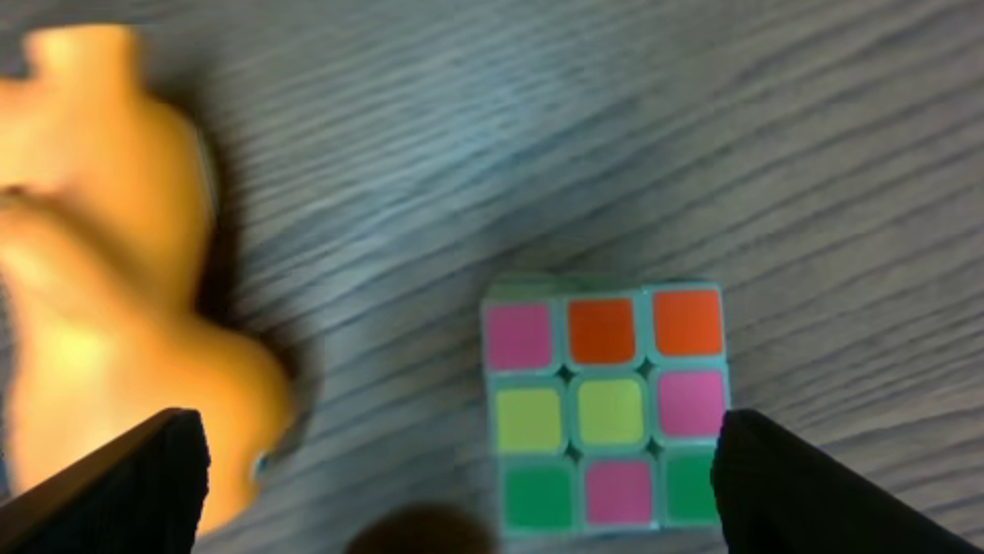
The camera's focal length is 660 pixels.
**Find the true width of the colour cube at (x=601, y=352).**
About 5 centimetres.

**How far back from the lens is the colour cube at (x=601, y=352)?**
About 15 centimetres.

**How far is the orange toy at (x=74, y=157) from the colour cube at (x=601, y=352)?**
About 13 centimetres.

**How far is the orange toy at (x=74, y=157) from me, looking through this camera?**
About 16 centimetres.

